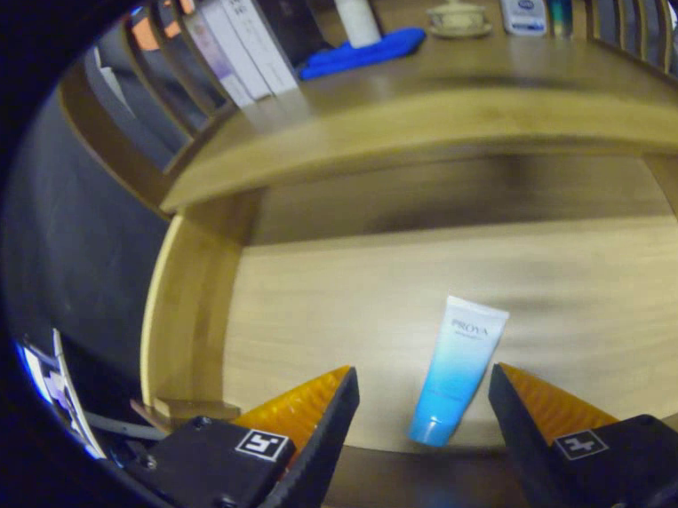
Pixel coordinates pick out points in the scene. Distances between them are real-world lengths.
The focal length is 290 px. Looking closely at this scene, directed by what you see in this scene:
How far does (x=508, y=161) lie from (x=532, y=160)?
0.03 meters

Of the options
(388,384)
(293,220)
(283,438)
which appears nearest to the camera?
(283,438)

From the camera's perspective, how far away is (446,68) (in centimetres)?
17.6

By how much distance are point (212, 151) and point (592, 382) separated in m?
0.40

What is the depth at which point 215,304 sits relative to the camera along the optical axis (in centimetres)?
28.9

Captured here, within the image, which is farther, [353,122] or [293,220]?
[293,220]

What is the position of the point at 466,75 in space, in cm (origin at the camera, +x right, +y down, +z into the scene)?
(8.2, -15.8, 15.9)

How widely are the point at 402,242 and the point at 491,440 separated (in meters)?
0.20

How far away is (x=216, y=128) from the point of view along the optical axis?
0.31 metres

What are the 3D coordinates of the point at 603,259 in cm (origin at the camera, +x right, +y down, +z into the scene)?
(20.3, 0.5, 15.2)

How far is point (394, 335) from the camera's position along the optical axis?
0.21 metres

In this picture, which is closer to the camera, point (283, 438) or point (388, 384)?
point (283, 438)

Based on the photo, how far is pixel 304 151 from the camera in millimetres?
166

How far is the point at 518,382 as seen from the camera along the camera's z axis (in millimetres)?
96

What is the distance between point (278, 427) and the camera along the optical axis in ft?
0.28

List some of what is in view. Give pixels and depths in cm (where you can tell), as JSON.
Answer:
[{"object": "blue tube", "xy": [457, 370]}, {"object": "pulled-out drawer", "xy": [295, 309], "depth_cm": 25.3}]

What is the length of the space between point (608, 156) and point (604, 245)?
13.6 centimetres

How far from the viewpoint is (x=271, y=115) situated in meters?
0.24
